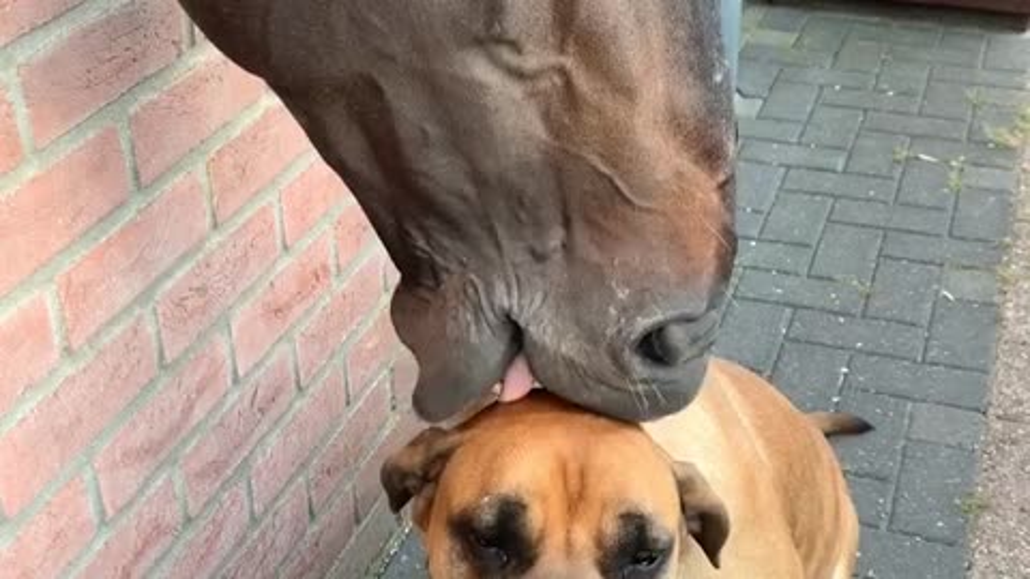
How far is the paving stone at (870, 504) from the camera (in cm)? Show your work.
Edge pixels: (868, 477), (868, 525)
Actual size ≈ 11.4 cm
Size in pixels = 525 − 477 = 48 px
Focal length ≈ 1490 px
Depth = focal length × actual size ÷ size in pixels = 1490 × 11.4 ÷ 48 = 353.9 cm
